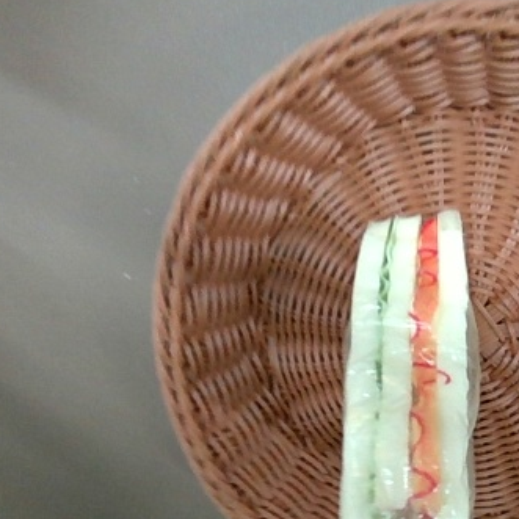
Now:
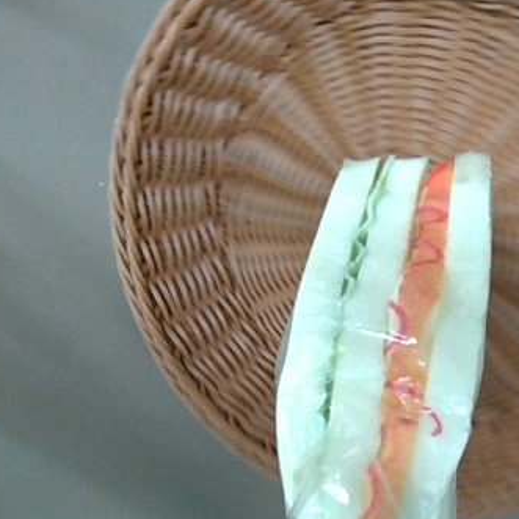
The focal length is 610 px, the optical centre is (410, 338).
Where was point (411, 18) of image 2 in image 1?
[473, 126]
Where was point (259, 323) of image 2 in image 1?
[297, 421]
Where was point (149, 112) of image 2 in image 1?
[205, 211]
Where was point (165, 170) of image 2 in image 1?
[214, 269]
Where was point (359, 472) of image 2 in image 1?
moved
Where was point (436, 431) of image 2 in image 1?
moved
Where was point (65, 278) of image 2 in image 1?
[77, 372]
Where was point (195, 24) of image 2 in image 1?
[263, 127]
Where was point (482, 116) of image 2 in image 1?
out of view
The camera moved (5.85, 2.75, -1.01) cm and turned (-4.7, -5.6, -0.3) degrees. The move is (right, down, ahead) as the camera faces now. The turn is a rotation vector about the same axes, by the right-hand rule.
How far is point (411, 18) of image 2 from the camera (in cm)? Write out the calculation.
Match in image 1: (473, 126)
Lens distortion: small
With the camera's turn undone = (473, 126) rotated by (4.7, 5.6, 0.3) degrees = (539, 65)
Disparity in x = 539 − 411 = 128 px
Pixels from centre = 539 − 410 = 129 px
Depth = (focal length × move right − pixels from centre × move ahead) / disparity = (610 × 5.85 − 129 × (-1.01)) / 128 = (3568.5 − (-130.29)) / 128 = 3698.79 / 128 = 28.9 cm
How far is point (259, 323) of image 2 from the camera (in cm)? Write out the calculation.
Match in image 1: (297, 421)
Lens distortion: small
With the camera's turn undone = (297, 421) rotated by (4.7, 5.6, 0.3) degrees = (358, 369)
Disparity in x = 358 − 259 = 99 px
Pixels from centre = 358 − 410 = -52 px
Depth = (focal length × move right − pixels from centre × move ahead) / disparity = (610 × 5.85 − (-52) × (-1.01)) / 99 = (3568.5 − 52.52) / 99 = 3515.98 / 99 = 35.5 cm
